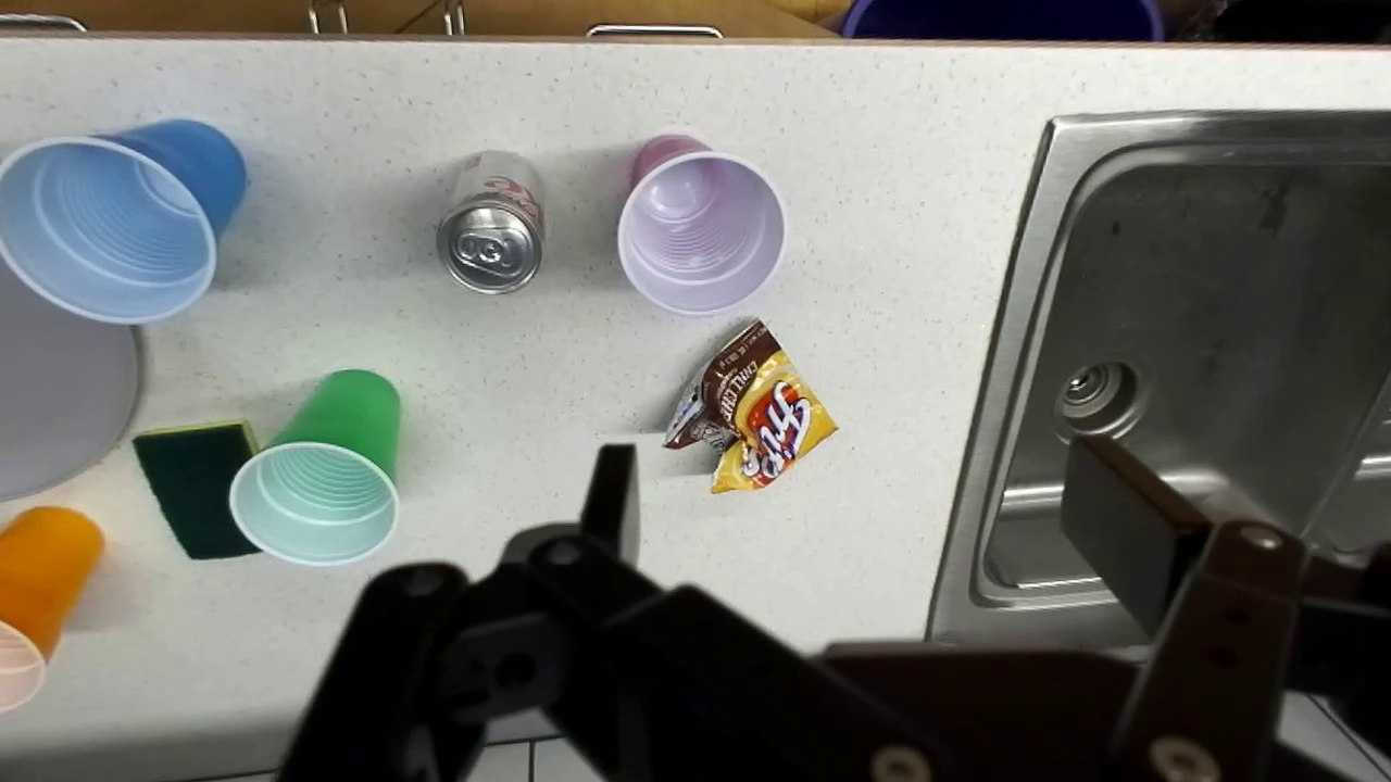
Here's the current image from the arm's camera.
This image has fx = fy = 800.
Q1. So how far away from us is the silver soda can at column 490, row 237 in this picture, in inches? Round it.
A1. 17 in.

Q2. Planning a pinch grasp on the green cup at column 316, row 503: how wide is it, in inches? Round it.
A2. 5 in.

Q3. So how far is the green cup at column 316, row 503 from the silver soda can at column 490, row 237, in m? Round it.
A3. 0.22 m.

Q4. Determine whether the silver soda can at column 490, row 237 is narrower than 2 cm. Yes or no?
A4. No.

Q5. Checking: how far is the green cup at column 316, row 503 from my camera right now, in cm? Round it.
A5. 51 cm.

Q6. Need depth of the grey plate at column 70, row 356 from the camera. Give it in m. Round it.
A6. 0.52 m.

